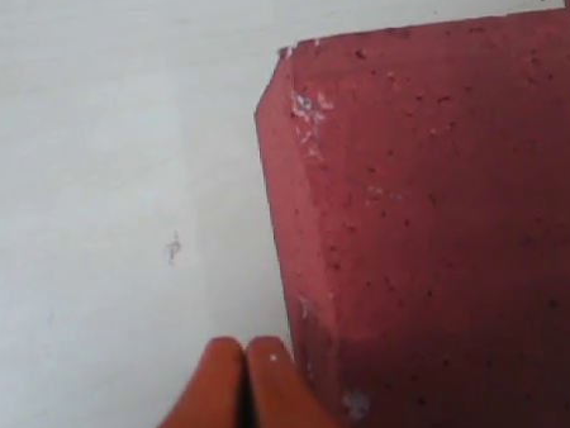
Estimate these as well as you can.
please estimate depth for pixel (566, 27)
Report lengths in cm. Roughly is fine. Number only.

14

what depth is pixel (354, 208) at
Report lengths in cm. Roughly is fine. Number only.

12

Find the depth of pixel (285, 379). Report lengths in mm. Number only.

98

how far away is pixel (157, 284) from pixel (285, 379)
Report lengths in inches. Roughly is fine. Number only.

3

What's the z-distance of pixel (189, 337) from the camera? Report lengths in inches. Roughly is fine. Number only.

6

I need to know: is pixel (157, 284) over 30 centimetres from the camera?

no

